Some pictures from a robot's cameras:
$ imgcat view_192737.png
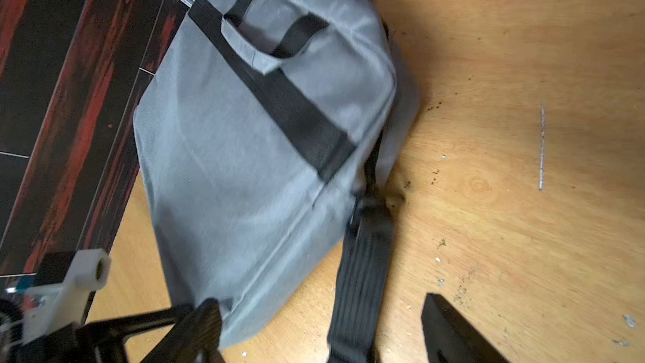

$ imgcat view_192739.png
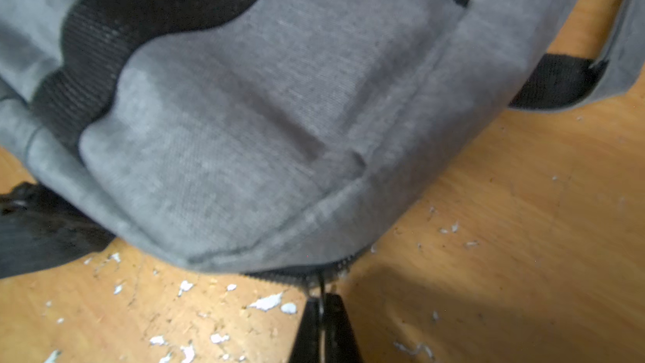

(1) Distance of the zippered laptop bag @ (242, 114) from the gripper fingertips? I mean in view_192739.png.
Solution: About 2.8 inches.
